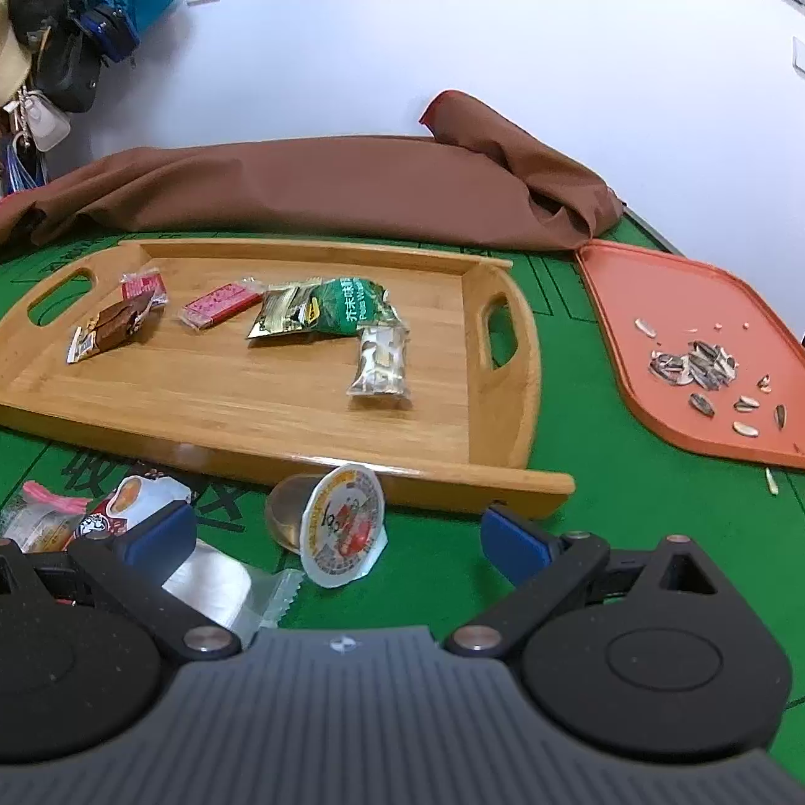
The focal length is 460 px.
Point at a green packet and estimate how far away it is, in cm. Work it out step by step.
Location: (310, 306)
Edges: (261, 309), (390, 305)
Span in the image = sqrt((390 - 261)^2 + (309 - 305)^2) = 129 px
Real span: about 8.6 cm
Distance = focal length * real span / span in the image = 460 * 8.6 / 129 = 30.7 cm
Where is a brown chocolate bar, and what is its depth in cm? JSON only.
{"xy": [121, 319], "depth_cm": 29.0}
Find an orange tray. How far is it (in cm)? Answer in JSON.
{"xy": [675, 295], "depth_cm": 38.6}
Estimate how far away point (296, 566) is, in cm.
18.0
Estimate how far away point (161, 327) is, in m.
0.313
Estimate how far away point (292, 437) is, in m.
0.228
